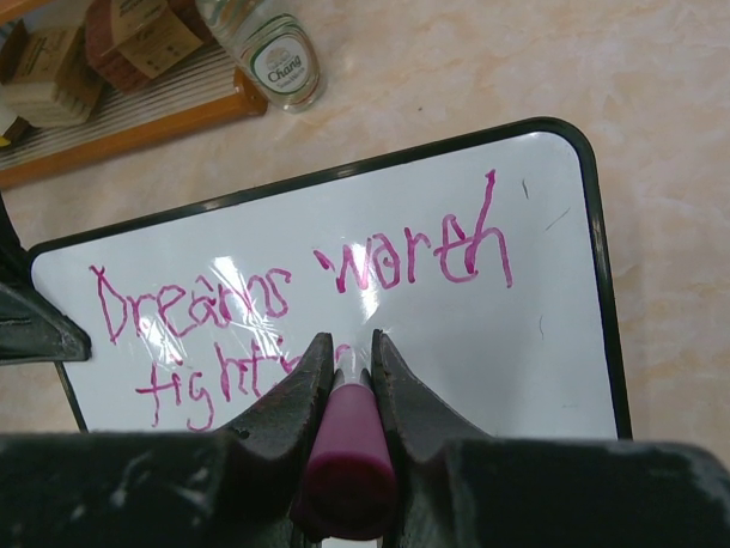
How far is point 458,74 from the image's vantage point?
0.39 m

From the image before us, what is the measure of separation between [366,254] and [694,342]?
0.19 metres

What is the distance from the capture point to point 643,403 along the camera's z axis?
25.2cm

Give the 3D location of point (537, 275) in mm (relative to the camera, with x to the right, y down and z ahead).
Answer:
(71, 1, 191)

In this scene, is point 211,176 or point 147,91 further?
point 147,91

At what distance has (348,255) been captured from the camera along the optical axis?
0.21 m

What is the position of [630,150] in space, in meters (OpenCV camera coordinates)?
(0.175, -0.082, 0.306)

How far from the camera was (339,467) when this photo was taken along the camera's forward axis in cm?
7.1

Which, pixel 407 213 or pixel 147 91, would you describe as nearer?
pixel 407 213

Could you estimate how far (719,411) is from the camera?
0.778 ft

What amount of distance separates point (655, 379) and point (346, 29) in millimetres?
408

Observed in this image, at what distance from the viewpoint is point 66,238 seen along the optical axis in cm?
25.2

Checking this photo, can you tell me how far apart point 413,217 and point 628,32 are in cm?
26.9

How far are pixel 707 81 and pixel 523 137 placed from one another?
215mm

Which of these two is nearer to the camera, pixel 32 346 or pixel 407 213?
pixel 407 213

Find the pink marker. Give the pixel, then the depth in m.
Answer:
(346, 449), 0.073 m

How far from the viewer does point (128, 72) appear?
516 millimetres

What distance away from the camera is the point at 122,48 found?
490 millimetres
